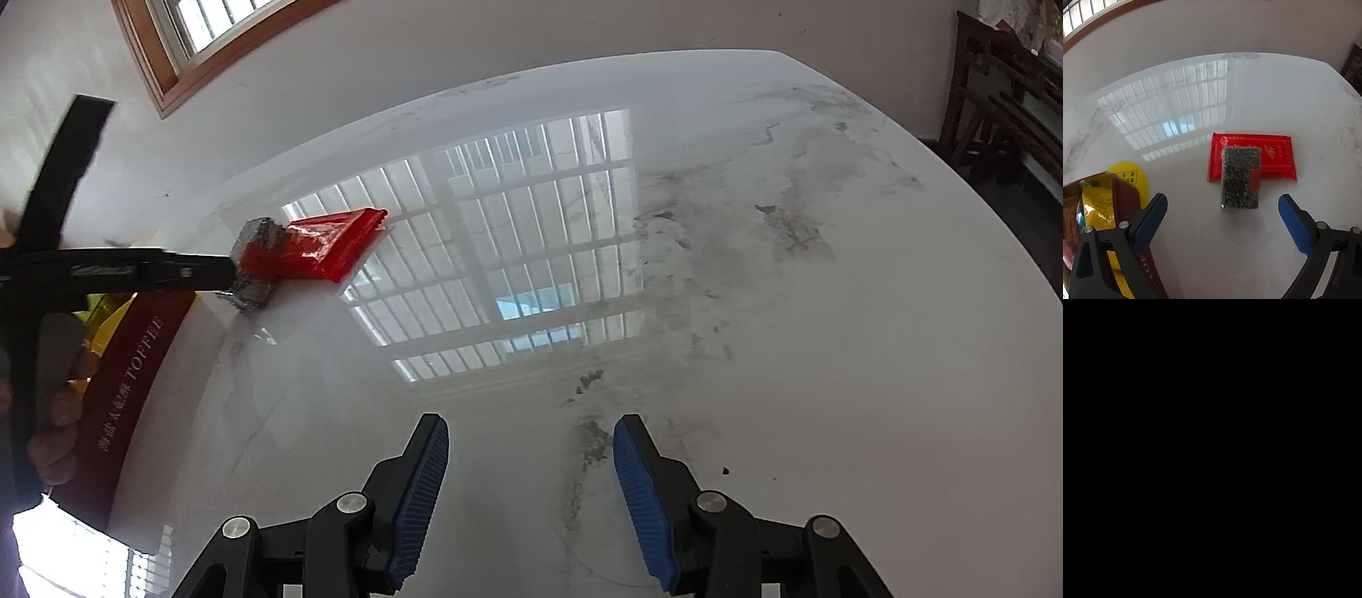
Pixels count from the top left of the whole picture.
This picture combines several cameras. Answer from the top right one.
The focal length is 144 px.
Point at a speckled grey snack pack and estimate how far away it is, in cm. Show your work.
Pixel: (1239, 177)
Edge pixels: (1239, 208), (1241, 146)
Apparent size = sqrt((1241 - 1239)^2 + (208 - 146)^2) = 62 px
True size: about 5.6 cm
Depth = focal length * true size / apparent size = 144 * 5.6 / 62 = 13.0 cm
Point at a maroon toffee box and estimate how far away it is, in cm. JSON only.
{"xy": [1128, 200], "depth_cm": 11.8}
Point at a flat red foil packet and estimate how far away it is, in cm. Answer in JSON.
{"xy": [1270, 157], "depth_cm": 15.9}
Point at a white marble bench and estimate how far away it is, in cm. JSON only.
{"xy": [1326, 140], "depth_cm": 19.2}
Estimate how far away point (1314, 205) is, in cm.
14.5
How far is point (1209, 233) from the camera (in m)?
0.133
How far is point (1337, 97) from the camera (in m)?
0.262
